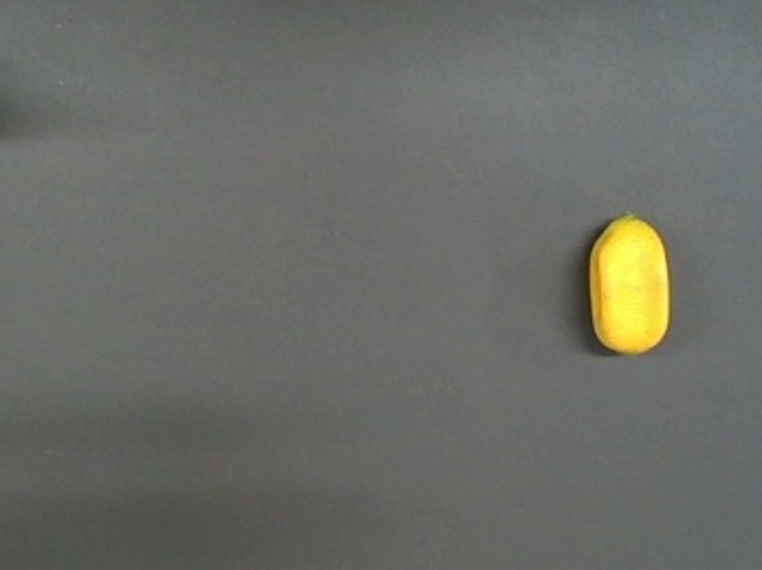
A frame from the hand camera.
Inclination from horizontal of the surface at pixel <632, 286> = 10°
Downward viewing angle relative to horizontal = 82°
